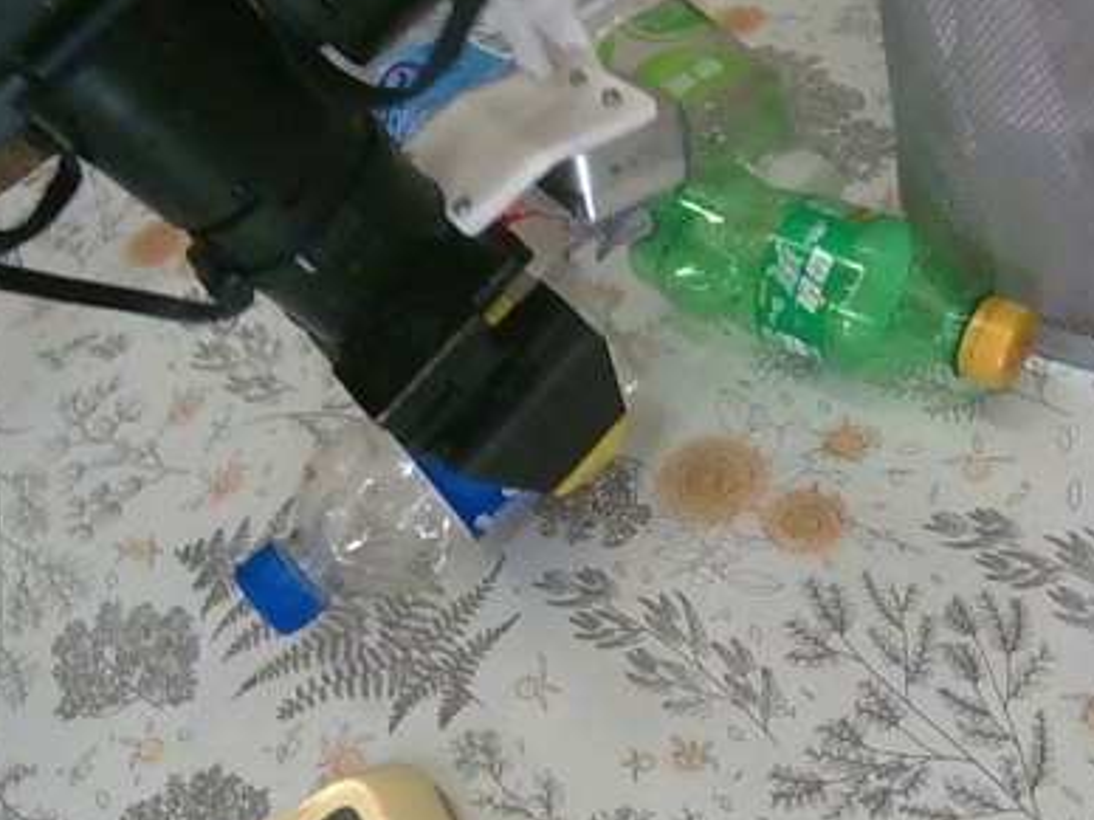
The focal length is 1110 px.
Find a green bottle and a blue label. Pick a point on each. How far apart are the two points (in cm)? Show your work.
Green bottle: at (819, 274), depth ≈ 39.5 cm
Blue label: at (480, 505), depth ≈ 38.7 cm
Gap across the image ≈ 14.6 cm
Depth gap = 39.5 - 38.7 = 0.8 cm
Distance = √(gap across the image² + depth gap²) = √(14.6² + 0.8²) = 14.6 cm
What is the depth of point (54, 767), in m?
0.405
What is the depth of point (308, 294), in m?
0.296
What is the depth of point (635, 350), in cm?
46.9
